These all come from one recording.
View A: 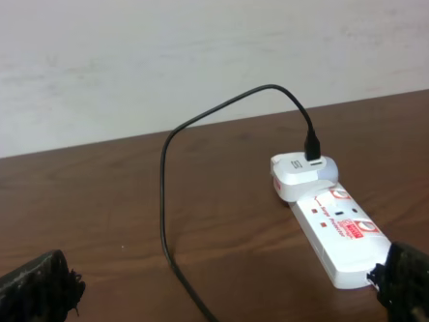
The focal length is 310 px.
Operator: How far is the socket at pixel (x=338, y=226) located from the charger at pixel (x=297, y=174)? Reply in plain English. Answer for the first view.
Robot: roughly 7.0 cm
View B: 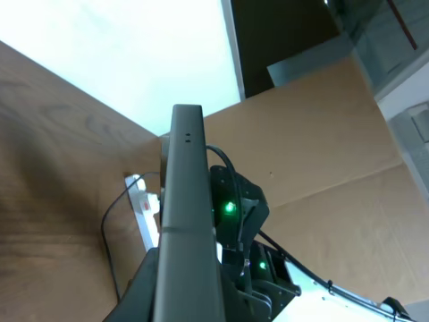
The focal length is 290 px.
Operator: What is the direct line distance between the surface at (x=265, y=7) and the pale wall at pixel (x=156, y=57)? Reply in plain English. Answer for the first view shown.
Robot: Straight line: 20.5 cm.
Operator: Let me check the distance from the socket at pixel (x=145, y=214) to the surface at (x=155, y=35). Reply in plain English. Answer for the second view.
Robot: Close to 40.3 cm.
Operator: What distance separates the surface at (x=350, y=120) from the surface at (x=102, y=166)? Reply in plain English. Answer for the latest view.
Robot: Best guess: 80.6 cm.
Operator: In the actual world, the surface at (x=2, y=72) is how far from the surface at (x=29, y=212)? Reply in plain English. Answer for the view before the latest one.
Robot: roughly 26.1 cm
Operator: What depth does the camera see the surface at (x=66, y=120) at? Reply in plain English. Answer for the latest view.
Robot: Close to 54.2 cm.
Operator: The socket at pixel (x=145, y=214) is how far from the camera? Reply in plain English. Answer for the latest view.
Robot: Approximately 68.9 cm.
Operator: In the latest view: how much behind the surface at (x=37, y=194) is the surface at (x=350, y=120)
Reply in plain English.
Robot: Looks like 60.5 cm.
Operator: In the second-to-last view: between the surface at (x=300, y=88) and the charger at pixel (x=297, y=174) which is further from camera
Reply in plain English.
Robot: The surface at (x=300, y=88) lies farther out.
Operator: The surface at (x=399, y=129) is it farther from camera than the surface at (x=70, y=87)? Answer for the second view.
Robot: yes
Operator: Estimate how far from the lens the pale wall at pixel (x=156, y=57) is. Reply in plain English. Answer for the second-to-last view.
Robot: Its depth is about 55.0 cm.
